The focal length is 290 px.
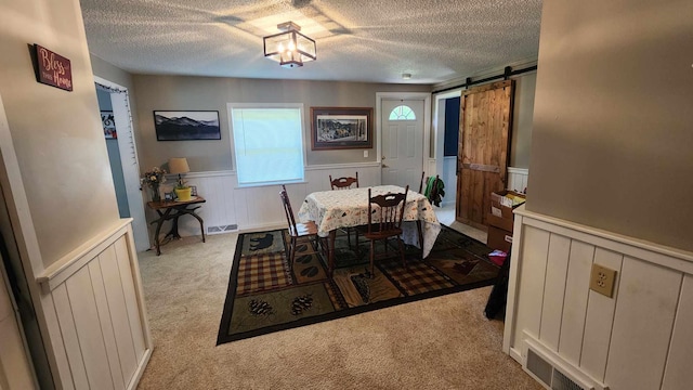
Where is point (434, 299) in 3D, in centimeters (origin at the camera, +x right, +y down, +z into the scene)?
(74, 87, 239)

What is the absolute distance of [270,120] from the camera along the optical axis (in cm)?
441

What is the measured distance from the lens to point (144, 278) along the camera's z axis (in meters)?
2.90

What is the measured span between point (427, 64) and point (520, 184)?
1891 mm

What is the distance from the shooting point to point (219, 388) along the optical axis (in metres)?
1.60

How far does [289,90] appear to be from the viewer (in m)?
4.37

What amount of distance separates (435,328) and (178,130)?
3994mm

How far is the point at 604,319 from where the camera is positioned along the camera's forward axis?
1.28m

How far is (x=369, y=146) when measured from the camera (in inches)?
195

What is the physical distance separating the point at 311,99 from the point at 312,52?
2.23 metres

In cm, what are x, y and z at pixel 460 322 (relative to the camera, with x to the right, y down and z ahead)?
(84, 94, 210)

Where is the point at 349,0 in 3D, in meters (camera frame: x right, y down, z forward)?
(0.02, -1.26, 1.86)

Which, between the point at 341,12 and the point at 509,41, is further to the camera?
the point at 509,41

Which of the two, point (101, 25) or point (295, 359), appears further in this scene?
point (101, 25)

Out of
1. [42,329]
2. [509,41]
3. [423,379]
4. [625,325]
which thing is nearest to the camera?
[42,329]

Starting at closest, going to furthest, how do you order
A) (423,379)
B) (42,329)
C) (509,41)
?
1. (42,329)
2. (423,379)
3. (509,41)

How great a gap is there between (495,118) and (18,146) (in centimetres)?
425

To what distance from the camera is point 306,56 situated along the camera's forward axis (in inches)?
89.8

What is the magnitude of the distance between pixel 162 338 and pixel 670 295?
2747 mm

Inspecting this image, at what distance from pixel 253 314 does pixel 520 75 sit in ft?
12.8

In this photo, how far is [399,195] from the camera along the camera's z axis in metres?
2.63

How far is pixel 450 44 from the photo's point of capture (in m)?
2.83
